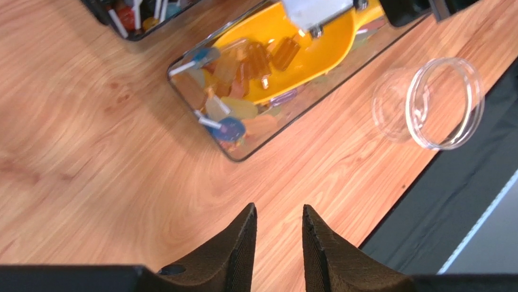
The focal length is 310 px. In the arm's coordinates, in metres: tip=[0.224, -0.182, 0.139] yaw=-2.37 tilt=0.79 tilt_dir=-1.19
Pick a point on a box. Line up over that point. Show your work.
Box: at (186, 65)
Going straight down, the gripper lands at: (225, 169)
Gap right in the picture ≈ -0.033 m
Gap up in the picture ≈ 0.084 m
Picture right, in the arm's axes = (cos(yaw), sin(yaw)) = (cos(-2.37), sin(-2.37)) = (-0.717, -0.697)
Picture up, in the arm's axes = (-sin(yaw), cos(yaw)) = (0.697, -0.717)
Move = gap right × picture right + gap up × picture up = -0.033 × (-0.717, -0.697) + 0.084 × (0.697, -0.717) = (0.082, -0.037) m
New position = tip + move = (0.224, -0.182) + (0.082, -0.037) = (0.306, -0.219) m
Distance to move = √(0.082² + (-0.037)²) = 0.090 m
Lined up to begin with (within 0.02 m)? 0.090 ≥ 0.02, so no
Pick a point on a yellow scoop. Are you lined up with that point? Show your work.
Yellow scoop: at (294, 36)
Going straight down, the gripper lands at: (225, 169)
Gap right in the picture ≈ 0.047 m
Gap up in the picture ≈ 0.107 m
Picture right, in the arm's axes = (cos(yaw), sin(yaw)) = (cos(-2.37), sin(-2.37)) = (-0.717, -0.697)
Picture up, in the arm's axes = (-sin(yaw), cos(yaw)) = (0.697, -0.717)
Move = gap right × picture right + gap up × picture up = 0.047 × (-0.717, -0.697) + 0.107 × (0.697, -0.717) = (0.041, -0.109) m
New position = tip + move = (0.224, -0.182) + (0.041, -0.109) = (0.265, -0.291) m
Distance to move = √(0.041² + (-0.109)²) = 0.116 m
Lined up (within 0.02 m)? 0.116 ≥ 0.02, so no
